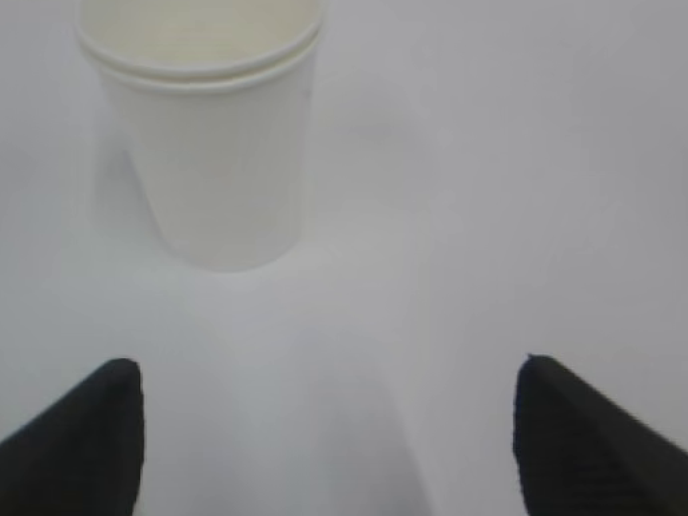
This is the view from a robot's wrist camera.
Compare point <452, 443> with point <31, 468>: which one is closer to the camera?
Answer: point <31, 468>
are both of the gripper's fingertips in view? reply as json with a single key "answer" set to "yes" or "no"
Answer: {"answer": "yes"}
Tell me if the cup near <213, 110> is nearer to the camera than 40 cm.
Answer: yep
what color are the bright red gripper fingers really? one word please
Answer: black
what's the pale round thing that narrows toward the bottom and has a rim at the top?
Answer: a white cup
